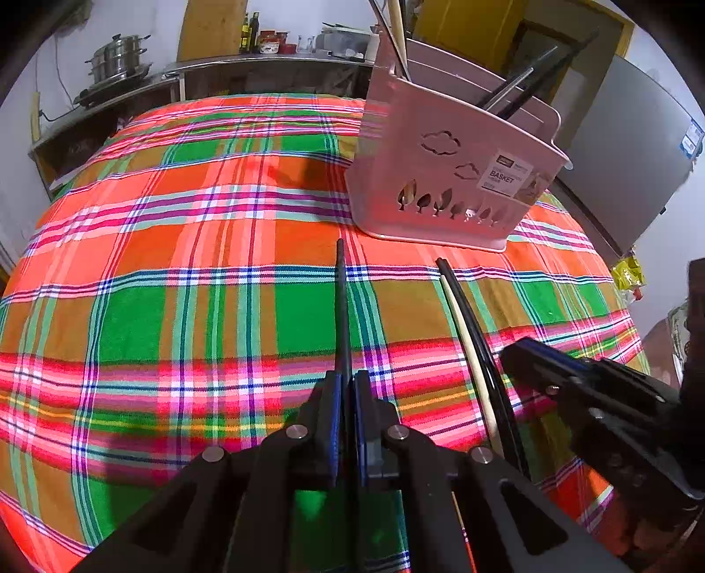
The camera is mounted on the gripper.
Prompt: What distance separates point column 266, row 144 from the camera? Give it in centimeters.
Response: 22.1 centimeters from the camera.

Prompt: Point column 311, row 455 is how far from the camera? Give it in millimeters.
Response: Its depth is about 73 millimeters.

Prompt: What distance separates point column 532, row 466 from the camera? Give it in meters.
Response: About 0.116 meters from the camera.

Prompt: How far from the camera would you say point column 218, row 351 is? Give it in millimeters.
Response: About 122 millimeters.

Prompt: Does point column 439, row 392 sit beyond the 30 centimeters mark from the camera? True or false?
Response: false

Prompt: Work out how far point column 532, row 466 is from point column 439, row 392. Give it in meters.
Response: Around 0.084 meters.

